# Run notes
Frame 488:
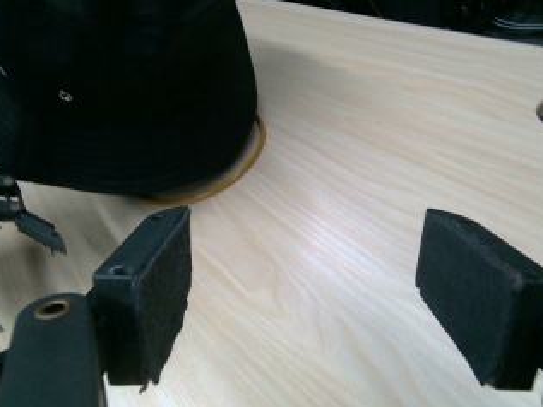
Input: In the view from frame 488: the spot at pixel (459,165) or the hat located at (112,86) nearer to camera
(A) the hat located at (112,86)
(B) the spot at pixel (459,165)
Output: (A)
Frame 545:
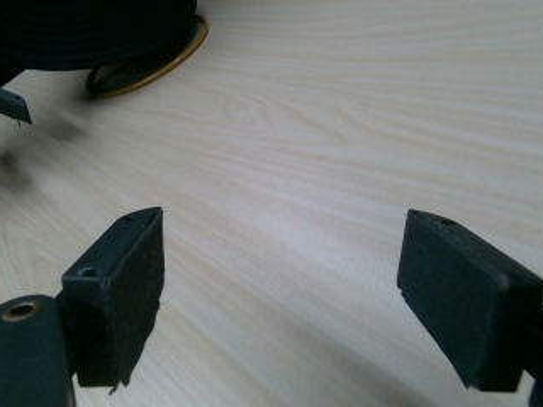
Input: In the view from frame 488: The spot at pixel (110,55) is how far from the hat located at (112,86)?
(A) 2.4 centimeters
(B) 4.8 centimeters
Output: (A)
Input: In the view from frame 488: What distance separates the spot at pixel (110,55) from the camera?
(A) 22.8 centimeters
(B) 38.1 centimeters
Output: (A)
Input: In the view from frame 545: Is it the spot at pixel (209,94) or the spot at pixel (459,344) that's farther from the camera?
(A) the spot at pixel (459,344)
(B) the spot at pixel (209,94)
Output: (B)
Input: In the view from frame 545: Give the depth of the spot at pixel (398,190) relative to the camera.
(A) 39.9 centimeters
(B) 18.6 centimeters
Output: (B)
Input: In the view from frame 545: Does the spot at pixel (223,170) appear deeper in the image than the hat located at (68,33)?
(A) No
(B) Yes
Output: (A)
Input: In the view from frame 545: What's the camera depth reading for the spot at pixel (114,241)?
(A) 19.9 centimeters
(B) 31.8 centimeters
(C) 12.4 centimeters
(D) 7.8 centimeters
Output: (D)
